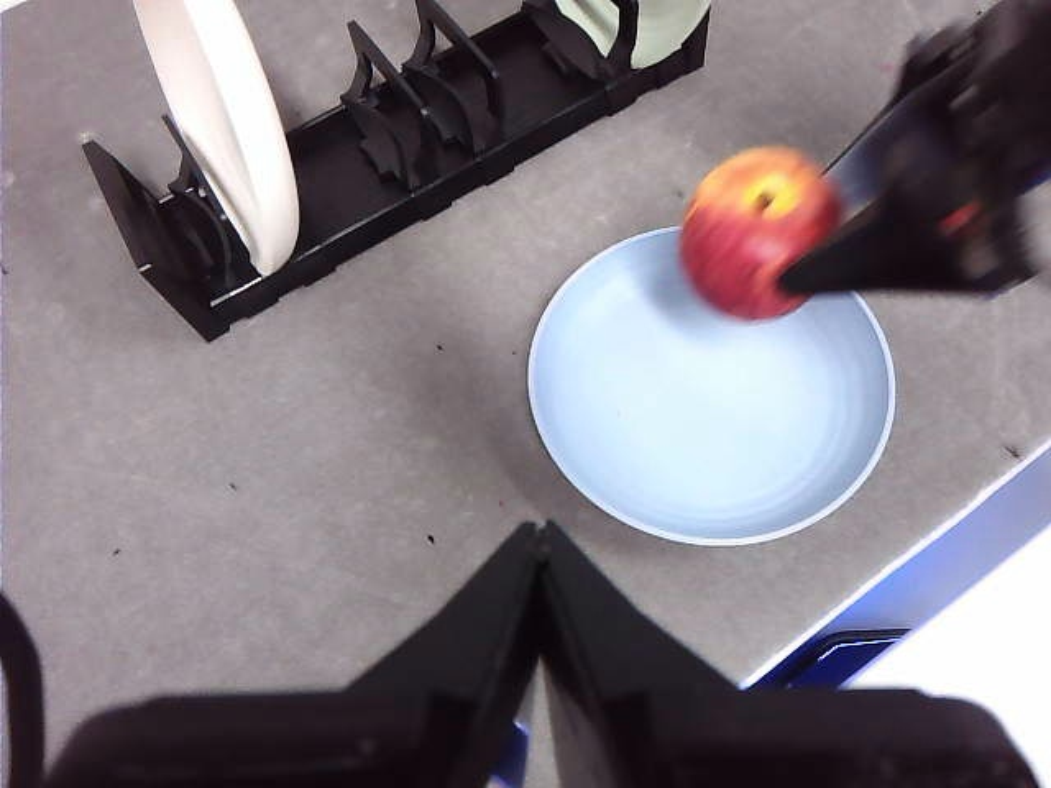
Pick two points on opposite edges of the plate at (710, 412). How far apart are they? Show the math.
Real span ~ 20.0 cm
Opposite edges: (534, 332), (877, 461)
Apparent span = sqrt((877 - 534)**2 + (461 - 332)**2) = 366 px
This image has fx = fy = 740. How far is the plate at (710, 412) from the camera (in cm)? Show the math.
Distance = focal length * real span / apparent span = 740 * 20.0 / 366 = 40.4 cm
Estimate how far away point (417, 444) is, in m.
0.44
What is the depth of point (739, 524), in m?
0.39
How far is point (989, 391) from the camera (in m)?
0.42
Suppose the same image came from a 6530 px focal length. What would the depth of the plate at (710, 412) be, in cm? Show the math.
Distance = focal length * real span / apparent span = 6530 * 20.0 / 366 = 356.8 cm
